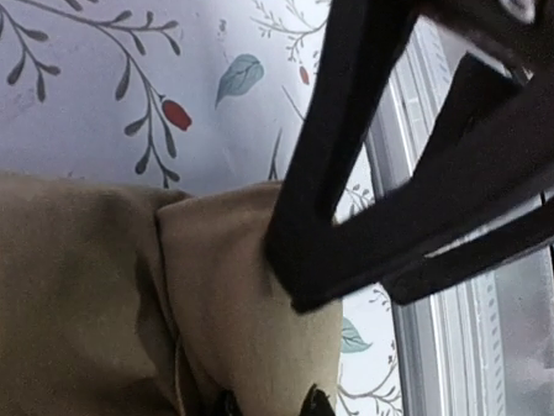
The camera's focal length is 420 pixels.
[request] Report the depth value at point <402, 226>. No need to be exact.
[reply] 6 cm
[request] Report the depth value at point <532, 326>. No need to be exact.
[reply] 40 cm
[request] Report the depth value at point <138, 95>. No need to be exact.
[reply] 11 cm
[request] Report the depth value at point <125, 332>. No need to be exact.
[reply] 8 cm
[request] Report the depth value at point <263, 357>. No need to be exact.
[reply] 8 cm
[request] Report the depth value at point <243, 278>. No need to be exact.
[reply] 8 cm
